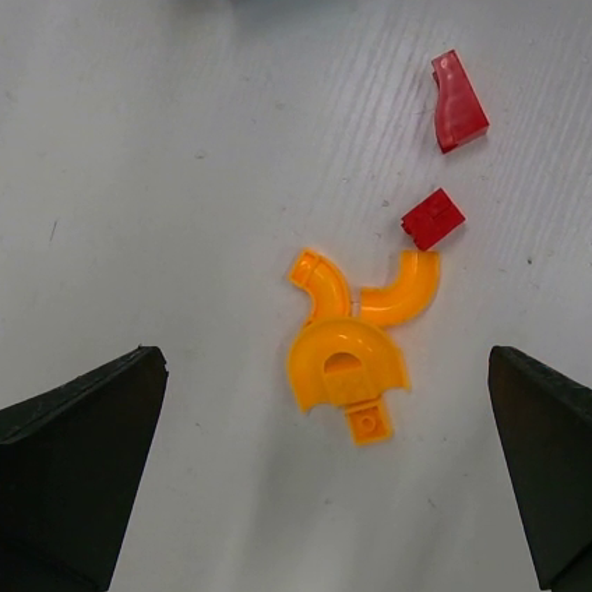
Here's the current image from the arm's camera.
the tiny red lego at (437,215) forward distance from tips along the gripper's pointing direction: 8cm
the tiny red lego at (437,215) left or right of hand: right
